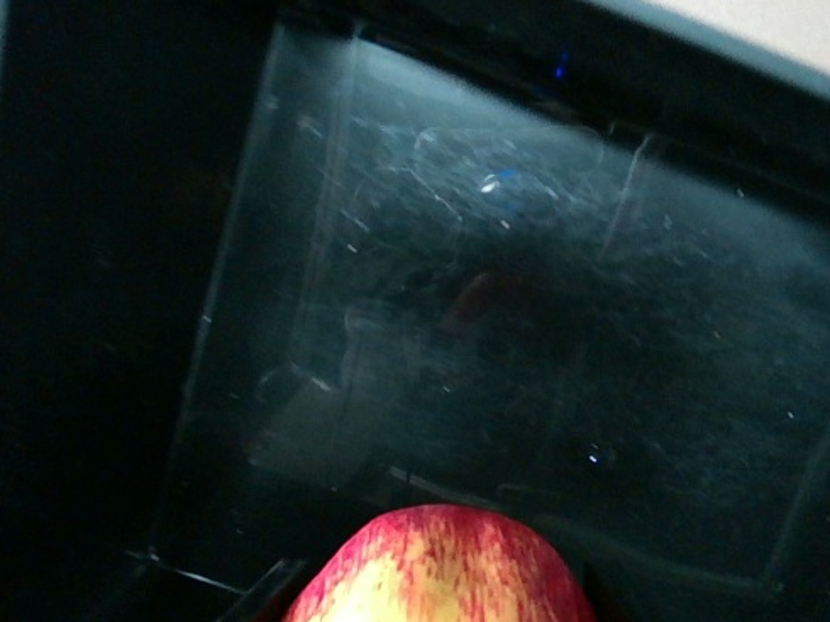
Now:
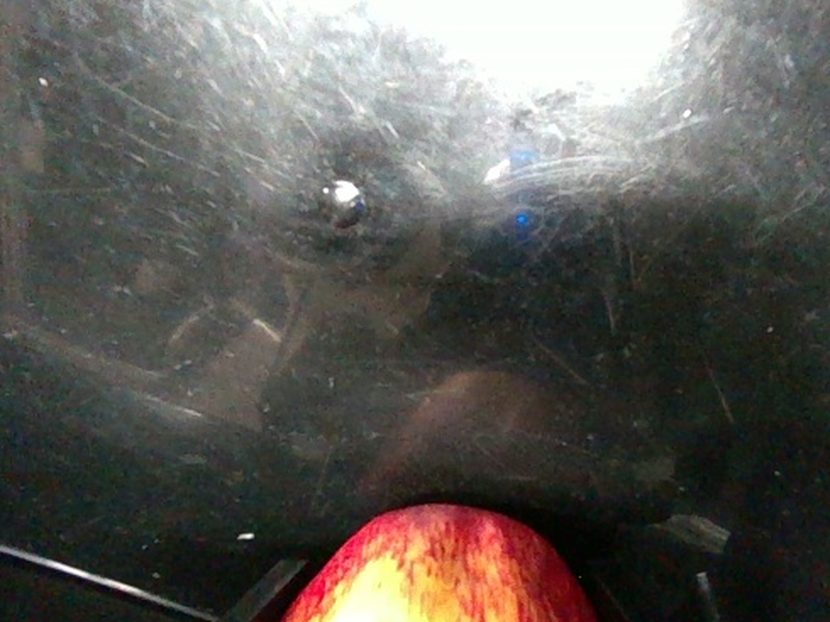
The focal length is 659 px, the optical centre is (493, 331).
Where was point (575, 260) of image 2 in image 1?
[725, 483]
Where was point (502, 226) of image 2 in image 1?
[688, 466]
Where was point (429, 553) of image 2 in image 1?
moved
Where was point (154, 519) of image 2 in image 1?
hidden
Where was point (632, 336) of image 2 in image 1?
[753, 521]
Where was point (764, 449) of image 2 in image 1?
[821, 580]
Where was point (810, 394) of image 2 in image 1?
out of view
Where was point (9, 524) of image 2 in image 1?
hidden
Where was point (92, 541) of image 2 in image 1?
out of view
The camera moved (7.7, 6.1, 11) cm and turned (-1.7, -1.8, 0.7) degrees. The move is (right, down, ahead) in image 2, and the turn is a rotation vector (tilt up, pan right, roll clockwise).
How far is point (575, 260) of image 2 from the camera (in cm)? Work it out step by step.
Match in image 1: (725, 483)
Lens distortion: small
Without the rotation = (725, 483) rotated by (1.7, 1.8, -0.7) degrees = (749, 461)
Shift in y = 461 − 260 = 201 px
Pixels from centre = 461 − 331 = 130 px
Depth = (focal length × move down − pixels from centre × move ahead) / shift = (659 × 6.1 − 130 × 11) / 201 = (4019.9 − 1430) / 201 = 2589.9 / 201 = 12.9 cm
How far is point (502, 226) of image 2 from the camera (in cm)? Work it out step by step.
Match in image 1: (688, 466)
Lens distortion: small
Without the rotation = (688, 466) rotated by (1.7, 1.8, -0.7) degrees = (711, 444)
Shift in y = 444 − 226 = 218 px
Pixels from centre = 444 − 331 = 113 px
Depth = (focal length × move down − pixels from centre × move ahead) / shift = (659 × 6.1 − 113 × 11) / 218 = (4019.9 − 1243) / 218 = 2776.9 / 218 = 12.7 cm
